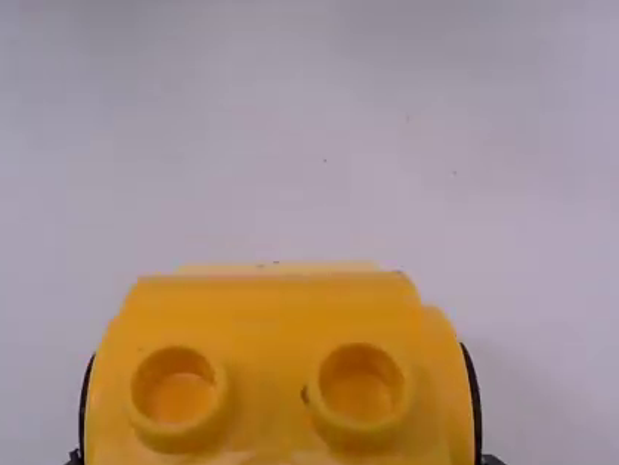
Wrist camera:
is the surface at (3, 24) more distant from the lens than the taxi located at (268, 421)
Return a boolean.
True
